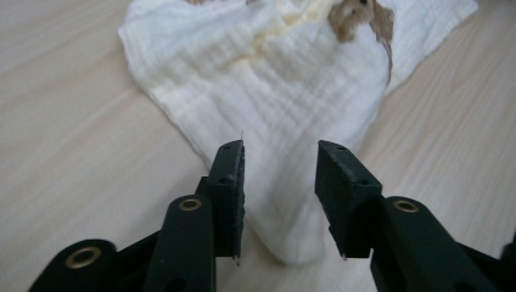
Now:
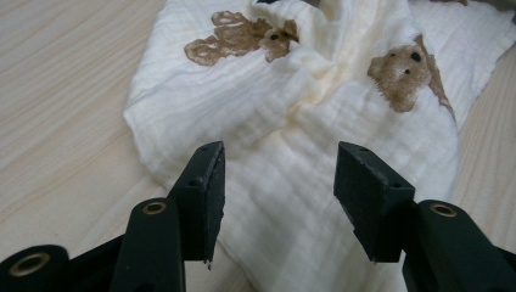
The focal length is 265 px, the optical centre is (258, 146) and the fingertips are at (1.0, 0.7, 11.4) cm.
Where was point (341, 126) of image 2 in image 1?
[297, 54]
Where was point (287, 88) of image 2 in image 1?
[255, 18]
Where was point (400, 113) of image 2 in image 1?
[343, 44]
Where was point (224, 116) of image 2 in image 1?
[200, 36]
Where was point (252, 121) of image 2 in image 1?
[223, 43]
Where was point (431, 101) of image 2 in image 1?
[368, 36]
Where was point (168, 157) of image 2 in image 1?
[152, 67]
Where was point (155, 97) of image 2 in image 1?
[145, 20]
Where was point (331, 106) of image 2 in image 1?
[290, 37]
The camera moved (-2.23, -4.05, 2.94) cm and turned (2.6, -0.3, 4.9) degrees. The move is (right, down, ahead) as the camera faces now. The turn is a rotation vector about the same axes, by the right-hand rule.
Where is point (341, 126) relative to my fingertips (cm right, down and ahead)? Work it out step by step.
Same point in image 1: (297, 54)
Lens distortion: small
With the camera's turn undone = (297, 54) rotated by (-2.6, 0.3, -4.9) degrees = (290, 64)
Disparity in y = 64 − 126 = -62 px
Pixels from centre = 64 − 146 = -82 px
Depth = (focal length × move down − pixels from centre × move ahead) / disparity = (265 × (-4.05) − (-82) × 2.94) / (-62) = (-1073.25 − (-241.08)) / (-62) = -832.17 / (-62) = 13.4 cm
Right of the camera = (x − centre x) × depth / focal length = (341 − 258) × 13.4 / 265 = 4.2 cm
Down from the camera = (y − centre y) × depth / focal length = (126 − 146) × 13.4 / 265 = -1.0 cm
From the fingertips = (right, down, depth) − fingertips = (4.2, -1.0, 13.4) − (1.0, 0.7, 11.4) = (3.2, -1.7, 2.0) cm
Would closing now pinch that exact spot? no
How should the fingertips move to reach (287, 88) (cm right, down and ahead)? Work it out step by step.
Same point in image 1: (255, 18)
Lens distortion: small
With the camera's turn undone = (255, 18) rotated by (-2.6, 0.3, -4.9) degrees = (246, 33)
Disparity in y = 33 − 88 = -55 px
Pixels from centre = 33 − 146 = -113 px
Depth = (focal length × move down − pixels from centre × move ahead) / disparity = (265 × (-4.05) − (-113) × 2.94) / (-55) = (-1073.25 − (-332.22)) / (-55) = -741.03 / (-55) = 13.5 cm
Right of the camera = (x − centre x) × depth / focal length = (287 − 258) × 13.5 / 265 = 1.5 cm
Down from the camera = (y − centre y) × depth / focal length = (88 − 146) × 13.5 / 265 = -3.0 cm
From the fingertips = (right, down, depth) − fingertips = (1.5, -3.0, 13.5) − (1.0, 0.7, 11.4) = (0.5, -3.7, 2.1) cm
Would closing now pinch that exact spot? no
